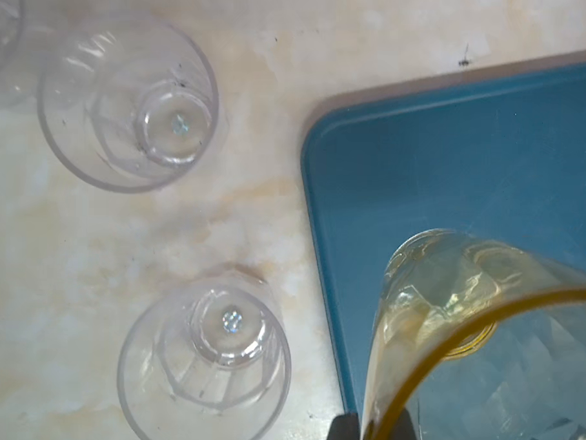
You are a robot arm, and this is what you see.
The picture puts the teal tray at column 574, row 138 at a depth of thirty centimetres.
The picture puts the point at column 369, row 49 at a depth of thirty centimetres.
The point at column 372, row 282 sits thirty-one centimetres from the camera.
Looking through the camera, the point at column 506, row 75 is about thirty centimetres away.
